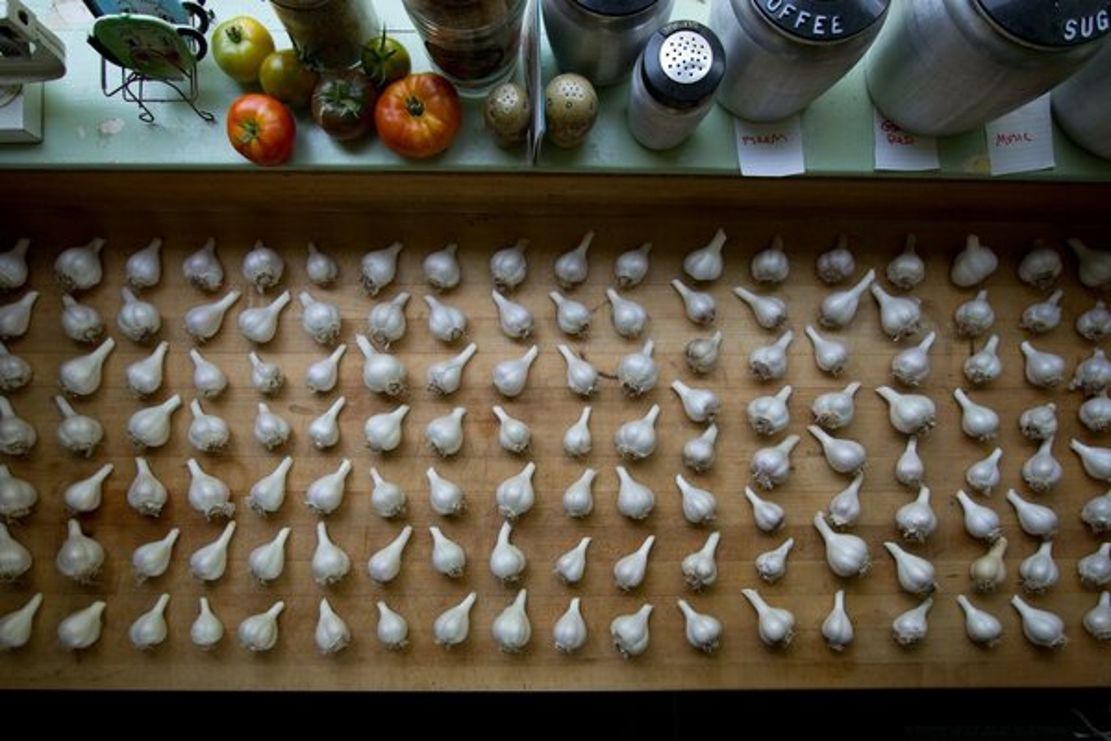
Q1. How wide should I open the fingers to get around the red tomato at pixel (419, 115) in centimeters?
A1. From the image, the width of the red tomato at pixel (419, 115) is estimated at 7.0 cm.

Q2. narrower than 12 cm, the white paper tag at pixel (1023, 139)?
A2. yes

Q3. How far is the white paper tag at pixel (1023, 139) from where the picture was taken in centimeters?
A3. Along the camera's viewing axis, the white paper tag at pixel (1023, 139) is 85.5 cm out.

